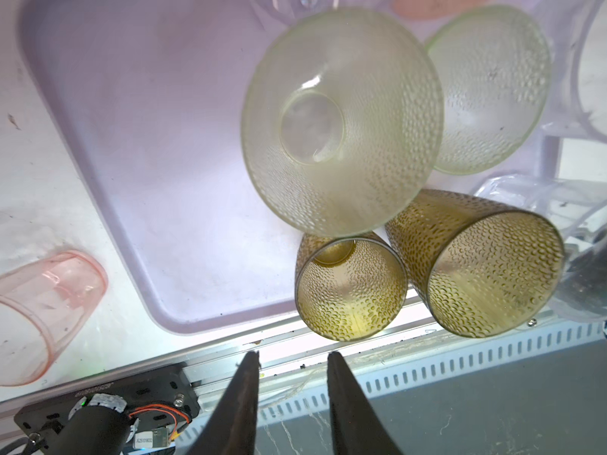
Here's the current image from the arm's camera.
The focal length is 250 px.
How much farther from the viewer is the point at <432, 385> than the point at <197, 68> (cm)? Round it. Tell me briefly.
Approximately 13 centimeters.
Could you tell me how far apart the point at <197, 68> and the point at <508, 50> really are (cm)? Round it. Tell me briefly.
They're about 19 centimeters apart.
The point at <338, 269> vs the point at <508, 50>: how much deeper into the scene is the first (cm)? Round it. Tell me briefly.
My estimate is 9 centimeters.
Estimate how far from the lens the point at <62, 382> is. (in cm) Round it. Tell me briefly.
Around 27 centimeters.
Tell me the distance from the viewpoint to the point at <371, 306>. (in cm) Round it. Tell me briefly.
About 19 centimeters.
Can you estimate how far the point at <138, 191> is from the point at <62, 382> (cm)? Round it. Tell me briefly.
I'd say 24 centimeters.
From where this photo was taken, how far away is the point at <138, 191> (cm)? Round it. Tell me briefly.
21 centimeters from the camera.
